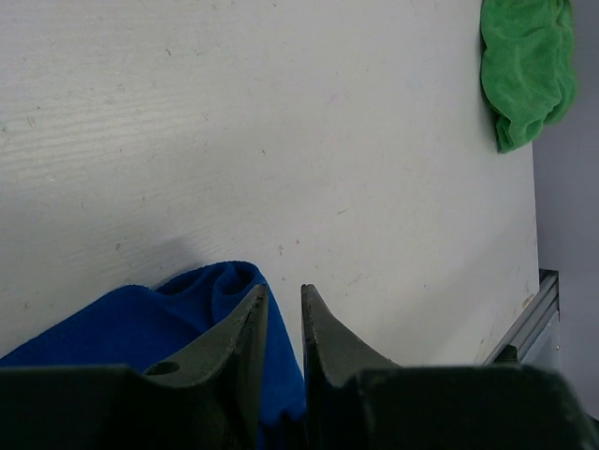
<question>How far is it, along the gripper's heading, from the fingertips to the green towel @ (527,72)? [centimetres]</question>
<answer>31.9 cm</answer>
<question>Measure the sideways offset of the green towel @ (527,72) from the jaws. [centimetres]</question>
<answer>26.1 cm right</answer>
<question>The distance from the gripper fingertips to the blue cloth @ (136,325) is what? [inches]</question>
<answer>3.4 in</answer>
